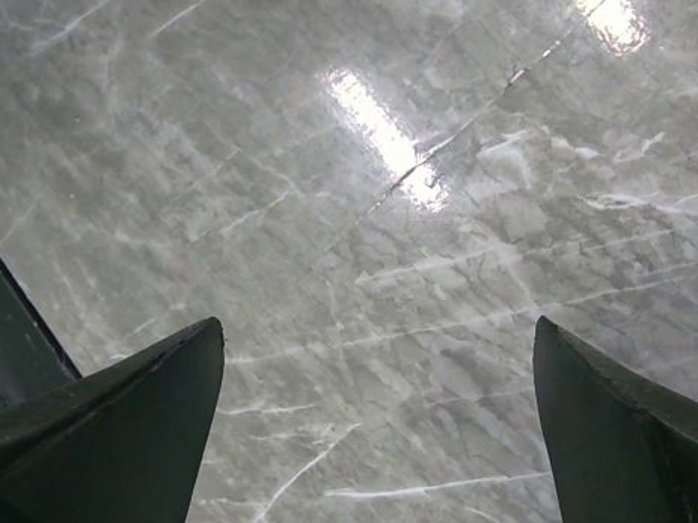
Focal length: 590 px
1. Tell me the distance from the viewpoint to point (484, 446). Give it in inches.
The depth is 11 in.
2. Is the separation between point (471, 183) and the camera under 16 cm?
Nope
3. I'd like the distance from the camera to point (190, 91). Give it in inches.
I'd estimate 12 in.
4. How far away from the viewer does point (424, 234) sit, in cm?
Estimated at 26 cm.
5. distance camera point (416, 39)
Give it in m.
Depth: 0.25 m.
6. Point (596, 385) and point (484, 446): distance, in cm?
My estimate is 18 cm.
